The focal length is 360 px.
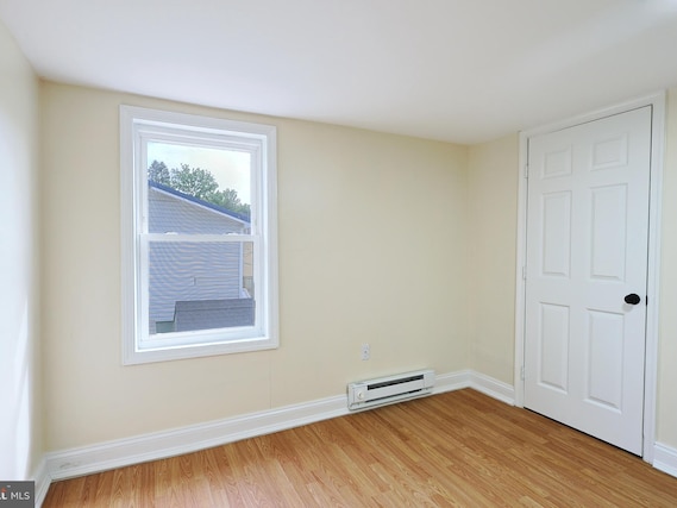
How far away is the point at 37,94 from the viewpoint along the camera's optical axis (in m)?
1.93

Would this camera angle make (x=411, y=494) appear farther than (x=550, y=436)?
No

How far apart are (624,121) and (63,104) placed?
133 inches

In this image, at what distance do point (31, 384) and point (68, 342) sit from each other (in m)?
0.29

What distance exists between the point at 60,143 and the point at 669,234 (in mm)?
3543

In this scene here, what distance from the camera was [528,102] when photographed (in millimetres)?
2375

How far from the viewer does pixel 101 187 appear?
2121 mm

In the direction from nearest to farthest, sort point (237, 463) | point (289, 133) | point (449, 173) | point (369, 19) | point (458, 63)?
point (369, 19)
point (458, 63)
point (237, 463)
point (289, 133)
point (449, 173)

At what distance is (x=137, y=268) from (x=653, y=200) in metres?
3.18

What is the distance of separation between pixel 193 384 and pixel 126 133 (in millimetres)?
1612

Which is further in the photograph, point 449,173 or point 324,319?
point 449,173

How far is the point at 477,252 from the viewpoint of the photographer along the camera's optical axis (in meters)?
3.39

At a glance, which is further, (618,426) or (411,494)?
(618,426)

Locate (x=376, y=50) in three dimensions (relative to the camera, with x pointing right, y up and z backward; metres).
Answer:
(0.18, 0.96, -1.72)

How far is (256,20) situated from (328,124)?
1.30 meters

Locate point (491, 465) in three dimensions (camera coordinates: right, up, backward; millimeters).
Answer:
(915, -1265, -2194)

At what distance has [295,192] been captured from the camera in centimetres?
267

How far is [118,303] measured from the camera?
2164 millimetres

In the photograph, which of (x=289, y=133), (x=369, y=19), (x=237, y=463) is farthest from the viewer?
(x=289, y=133)

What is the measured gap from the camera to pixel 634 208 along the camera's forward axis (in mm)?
2308

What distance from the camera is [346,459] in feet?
7.36

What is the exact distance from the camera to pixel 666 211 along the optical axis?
2178 millimetres

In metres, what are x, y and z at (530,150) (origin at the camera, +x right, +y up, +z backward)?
(1.52, 0.82, -2.92)
